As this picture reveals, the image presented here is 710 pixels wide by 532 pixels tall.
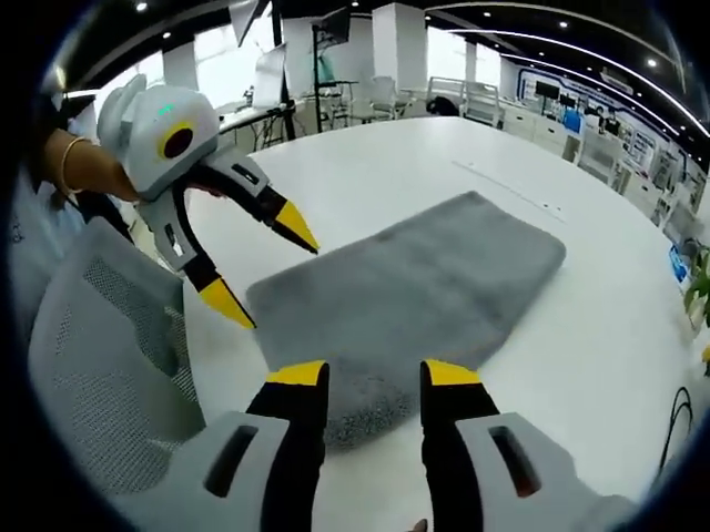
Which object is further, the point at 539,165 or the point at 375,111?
the point at 375,111

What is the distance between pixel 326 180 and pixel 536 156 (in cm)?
69.2

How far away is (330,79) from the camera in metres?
1.460

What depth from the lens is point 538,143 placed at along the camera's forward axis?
5.874 ft

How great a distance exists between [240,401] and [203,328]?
9.7cm

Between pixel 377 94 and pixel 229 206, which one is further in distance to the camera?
pixel 377 94

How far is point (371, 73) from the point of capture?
3919mm

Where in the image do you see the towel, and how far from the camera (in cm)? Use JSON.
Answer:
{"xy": [433, 283], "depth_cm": 23.7}

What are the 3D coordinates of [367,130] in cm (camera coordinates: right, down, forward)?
(0.1, -42.8, 70.7)

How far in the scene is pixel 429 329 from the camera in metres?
0.199

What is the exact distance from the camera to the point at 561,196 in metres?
0.389

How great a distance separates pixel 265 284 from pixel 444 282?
0.635ft

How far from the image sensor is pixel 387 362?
179 mm

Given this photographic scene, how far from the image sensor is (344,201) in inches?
14.20

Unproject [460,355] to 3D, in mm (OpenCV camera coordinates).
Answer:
(80, 83, 178)

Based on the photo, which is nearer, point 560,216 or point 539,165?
point 560,216

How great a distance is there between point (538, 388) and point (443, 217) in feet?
0.823

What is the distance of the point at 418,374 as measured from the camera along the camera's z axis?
6.70 inches
